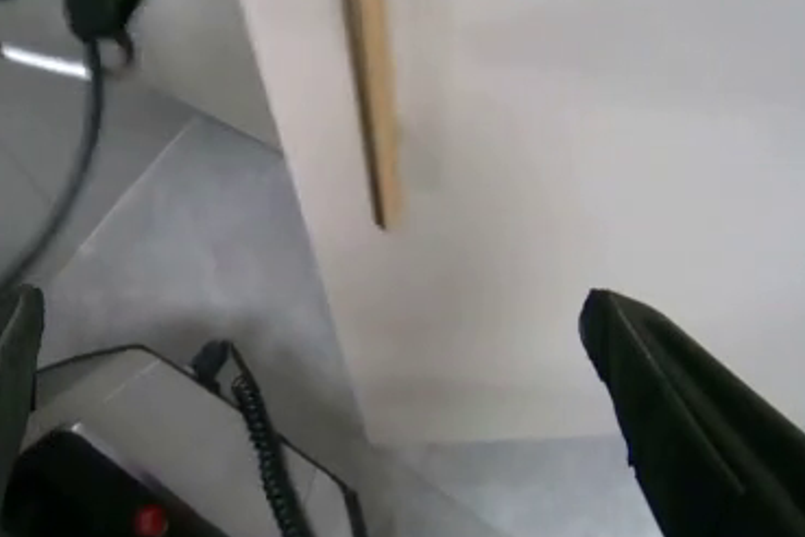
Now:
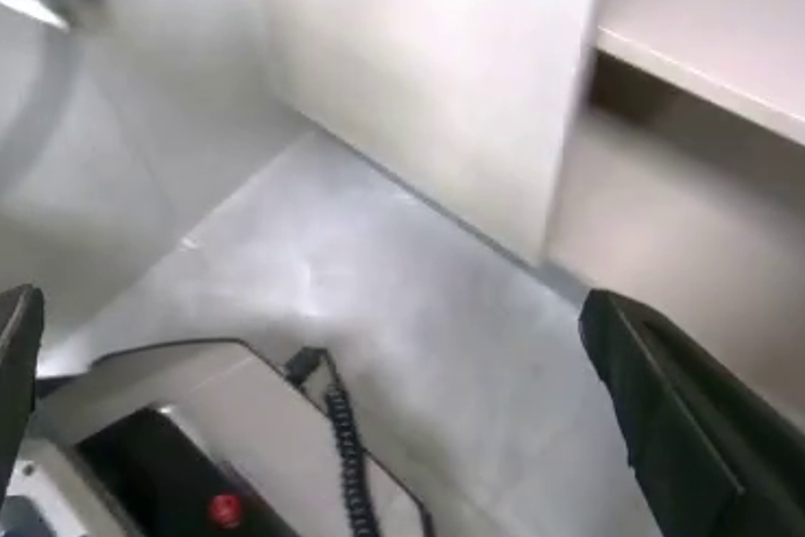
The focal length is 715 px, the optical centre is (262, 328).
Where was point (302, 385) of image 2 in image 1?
[212, 381]
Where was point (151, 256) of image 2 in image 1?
[49, 268]
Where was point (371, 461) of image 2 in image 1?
[288, 449]
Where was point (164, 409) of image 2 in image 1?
[75, 428]
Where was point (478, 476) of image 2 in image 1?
[404, 439]
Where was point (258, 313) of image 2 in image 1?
[168, 310]
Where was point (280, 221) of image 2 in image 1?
[177, 214]
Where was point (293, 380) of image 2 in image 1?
[200, 378]
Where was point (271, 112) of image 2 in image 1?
[151, 104]
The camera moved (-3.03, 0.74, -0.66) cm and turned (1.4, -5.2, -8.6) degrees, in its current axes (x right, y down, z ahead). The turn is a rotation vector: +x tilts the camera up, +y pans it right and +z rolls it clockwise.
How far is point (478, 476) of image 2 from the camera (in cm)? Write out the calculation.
Match in image 1: (404, 439)
Lens distortion: small
Corrected for the turn = (404, 439) rotated by (-1.4, 5.2, 8.6) degrees = (453, 485)
Parallax in x = 453 − 478 = -25 px
Pixels from centre = 453 − 262 = 191 px
Depth = (focal length × move right − pixels from centre × move ahead) ÷ parallax = (715 × (-3.03) − 191 × (-0.66)) ÷ (-25) = (-2166.45 − (-126.06)) ÷ (-25) = -2040.39 ÷ (-25) = 81.6 cm
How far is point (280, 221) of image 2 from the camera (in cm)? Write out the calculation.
Match in image 1: (177, 214)
Lens distortion: small
Corrected for the turn = (177, 214) rotated by (-1.4, 5.2, 8.6) degrees = (259, 226)
Parallax in x = 259 − 280 = -21 px
Pixels from centre = 259 − 262 = -3 px
Depth = (focal length × move right − pixels from centre × move ahead) ÷ parallax = (715 × (-3.03) − (-3) × (-0.66)) ÷ (-21) = (-2166.45 − 1.98) ÷ (-21) = -2168.43 ÷ (-21) = 103.3 cm
